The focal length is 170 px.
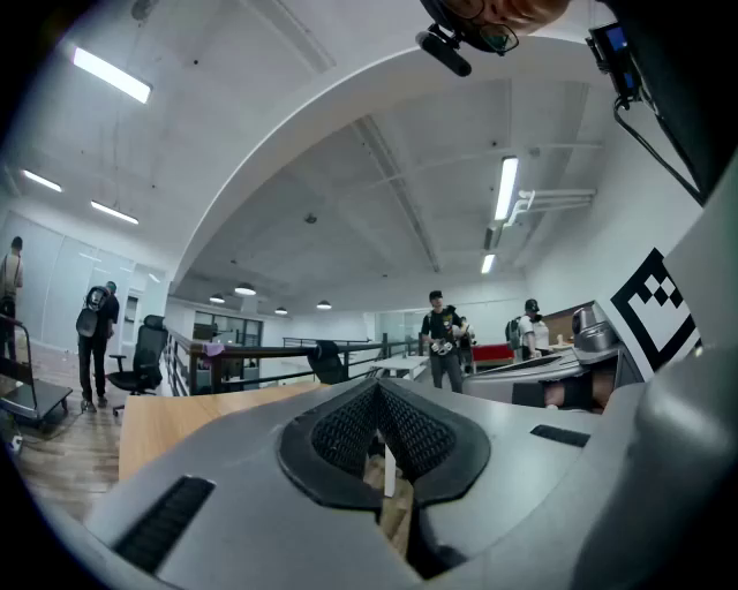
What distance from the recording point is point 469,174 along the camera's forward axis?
2231mm

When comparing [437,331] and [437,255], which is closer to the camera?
[437,331]

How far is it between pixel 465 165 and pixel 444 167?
0.323 metres

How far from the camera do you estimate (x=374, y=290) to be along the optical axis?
645.4cm

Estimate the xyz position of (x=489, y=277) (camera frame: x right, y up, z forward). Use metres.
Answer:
(3.988, 0.589, 5.281)

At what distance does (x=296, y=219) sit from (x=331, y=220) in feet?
2.369

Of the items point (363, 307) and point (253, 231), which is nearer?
point (253, 231)

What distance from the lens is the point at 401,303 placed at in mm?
6124

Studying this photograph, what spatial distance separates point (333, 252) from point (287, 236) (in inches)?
51.72

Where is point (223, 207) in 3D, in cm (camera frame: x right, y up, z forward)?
(-139.2, 80.6, 122.0)

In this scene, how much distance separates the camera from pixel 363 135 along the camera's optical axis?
5.470 feet

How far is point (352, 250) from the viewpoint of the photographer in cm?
458.3

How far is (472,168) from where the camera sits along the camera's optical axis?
83.36 inches

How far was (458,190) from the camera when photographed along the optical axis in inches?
102.44

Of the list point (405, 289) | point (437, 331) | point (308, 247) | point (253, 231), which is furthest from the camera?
point (405, 289)

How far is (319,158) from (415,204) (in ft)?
5.844

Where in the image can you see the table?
[173,415]

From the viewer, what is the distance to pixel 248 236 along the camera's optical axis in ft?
11.432
